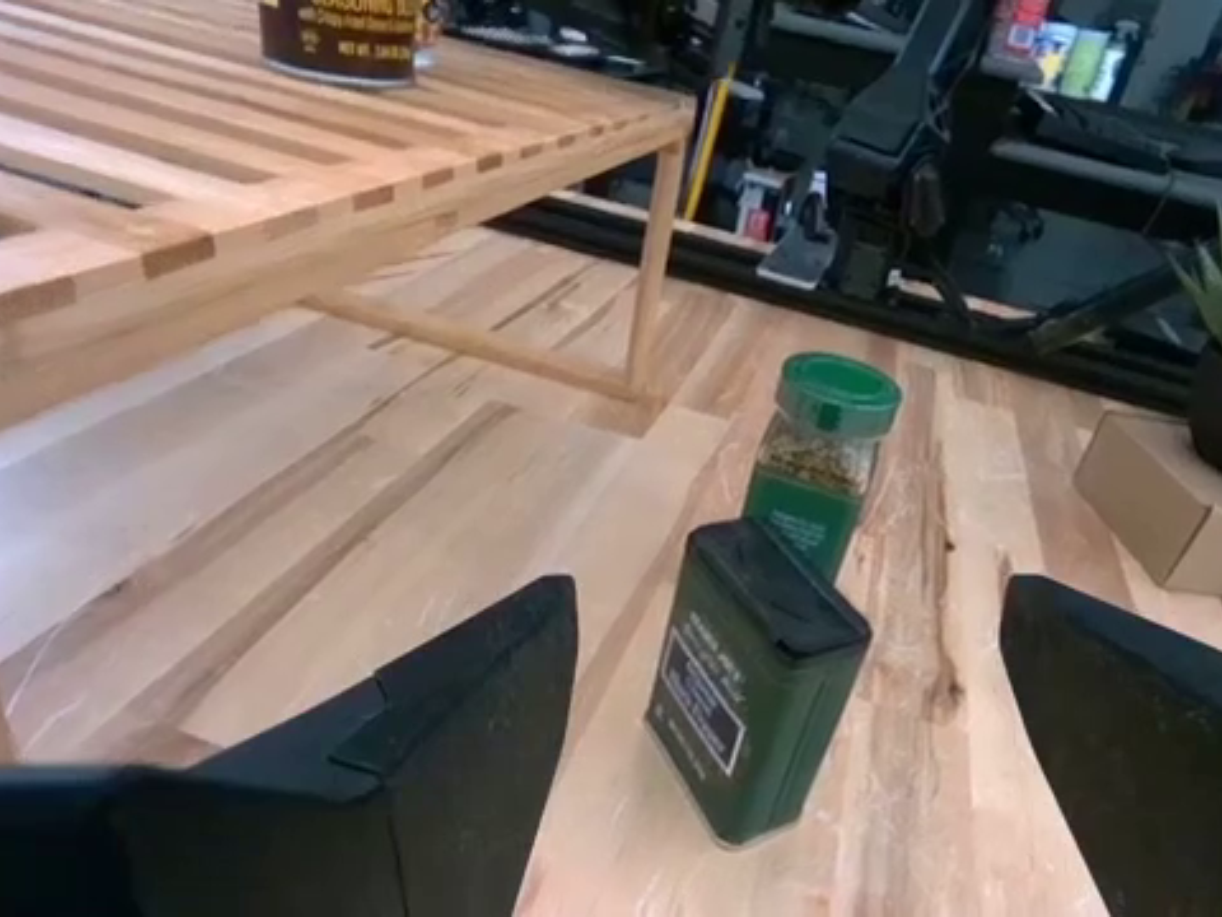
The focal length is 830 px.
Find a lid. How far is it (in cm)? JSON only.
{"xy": [836, 393], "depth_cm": 29.4}
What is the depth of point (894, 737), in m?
0.304
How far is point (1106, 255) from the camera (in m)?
0.956
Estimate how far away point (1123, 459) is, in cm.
45.4
